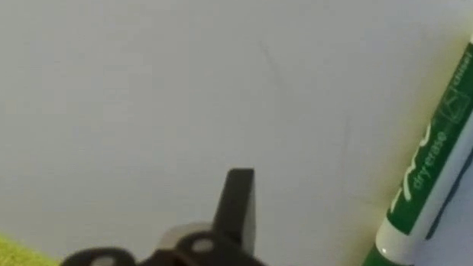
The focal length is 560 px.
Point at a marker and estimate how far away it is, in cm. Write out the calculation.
Pixel: (444, 138)
Edges: (417, 145), (466, 169)
Size in the image = sqrt((466 - 417)**2 + (169 - 145)**2) = 55 px
True size ~ 1.7 cm
Distance = focal length * true size / size in the image = 560 * 1.7 / 55 = 17.3 cm
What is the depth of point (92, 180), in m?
0.197
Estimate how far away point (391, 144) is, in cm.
19.2
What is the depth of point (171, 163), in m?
0.194
